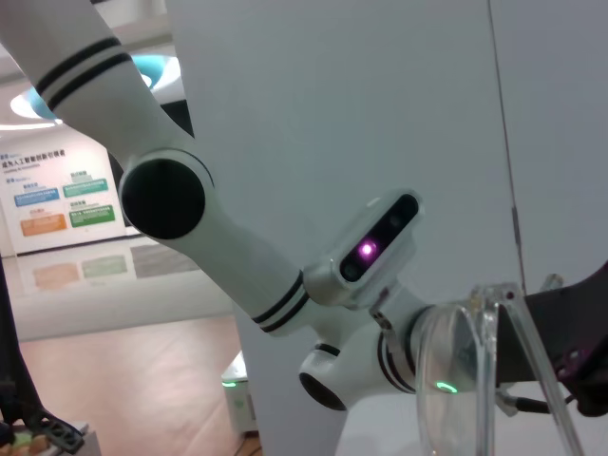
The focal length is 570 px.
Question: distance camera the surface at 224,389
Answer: approximately 2.175 m

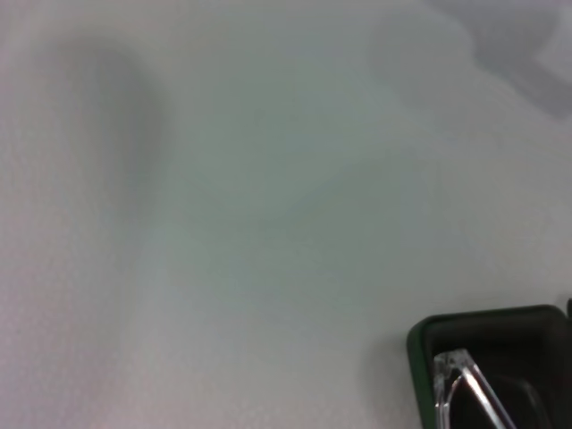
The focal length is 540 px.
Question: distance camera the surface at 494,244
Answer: approximately 0.254 m

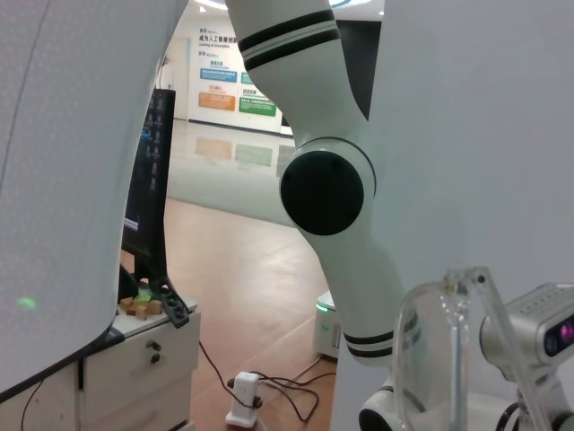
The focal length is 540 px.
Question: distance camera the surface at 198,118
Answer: approximately 8.023 m

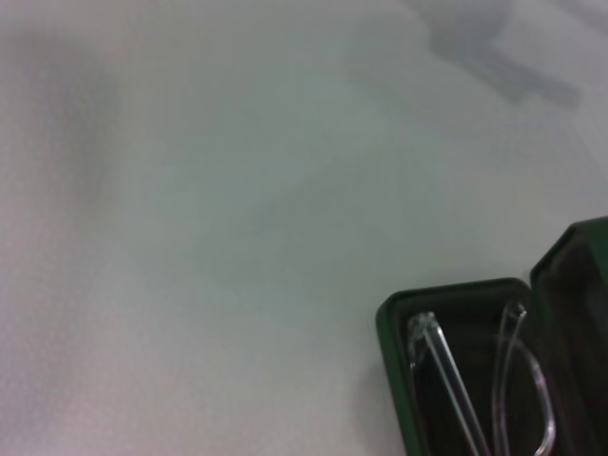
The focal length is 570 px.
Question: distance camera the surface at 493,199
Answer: approximately 0.280 m

